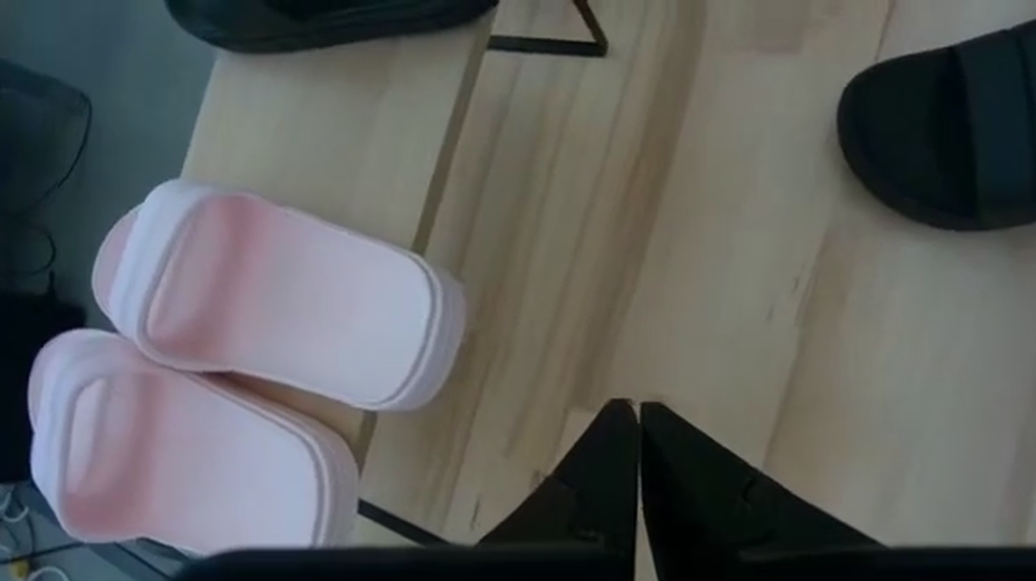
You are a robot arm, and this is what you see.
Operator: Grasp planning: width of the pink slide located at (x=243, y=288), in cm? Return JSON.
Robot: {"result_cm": 8.5}
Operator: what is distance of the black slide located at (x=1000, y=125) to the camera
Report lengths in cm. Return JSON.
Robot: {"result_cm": 29.3}
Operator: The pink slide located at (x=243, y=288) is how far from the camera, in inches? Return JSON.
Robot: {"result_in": 11.7}
